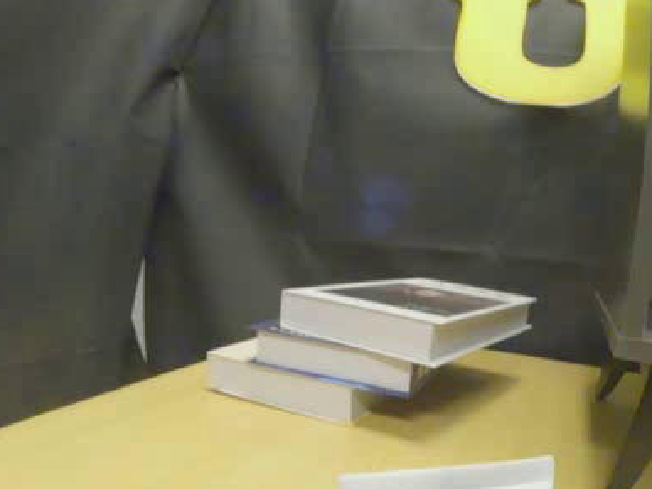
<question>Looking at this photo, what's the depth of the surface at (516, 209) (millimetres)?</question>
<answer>836 mm.</answer>
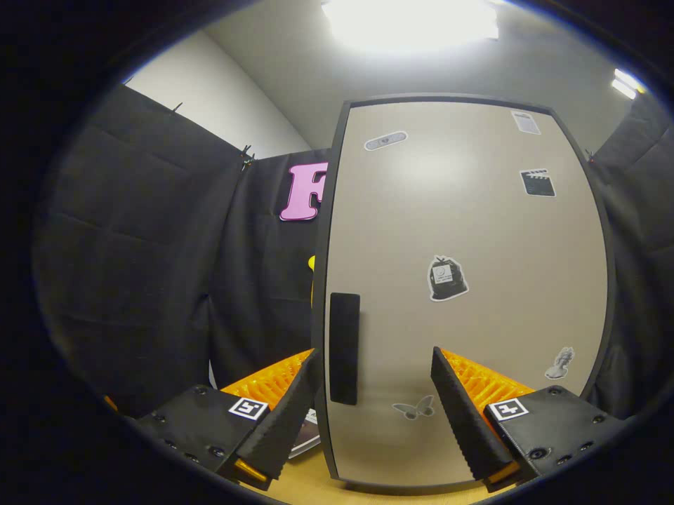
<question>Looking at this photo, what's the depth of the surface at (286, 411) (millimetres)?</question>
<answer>76 mm.</answer>
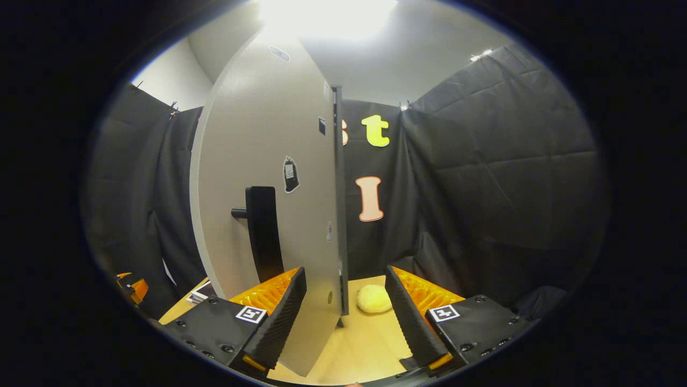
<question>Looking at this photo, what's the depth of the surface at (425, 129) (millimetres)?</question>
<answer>916 mm.</answer>
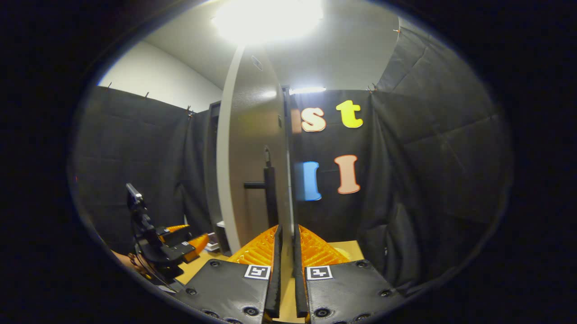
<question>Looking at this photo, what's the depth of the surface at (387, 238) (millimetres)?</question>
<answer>728 mm.</answer>
